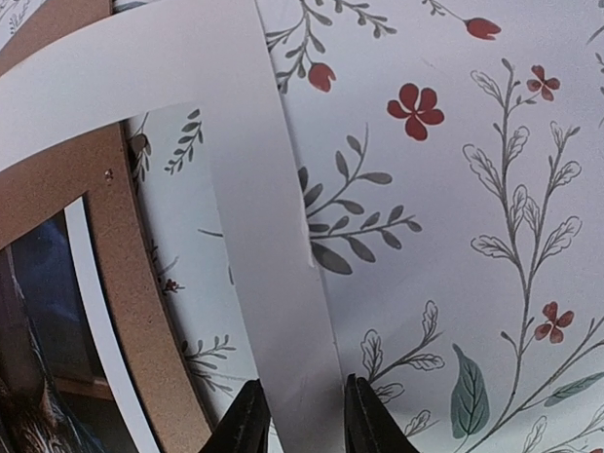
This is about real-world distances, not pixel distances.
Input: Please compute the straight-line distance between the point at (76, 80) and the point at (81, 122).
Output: 0.8 in
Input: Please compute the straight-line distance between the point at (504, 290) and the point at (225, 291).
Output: 3.4 in
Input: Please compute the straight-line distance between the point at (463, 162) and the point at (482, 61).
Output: 1.4 in
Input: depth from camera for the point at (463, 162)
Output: 3.4 in
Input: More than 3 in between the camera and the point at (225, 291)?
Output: yep
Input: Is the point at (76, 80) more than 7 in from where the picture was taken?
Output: nope
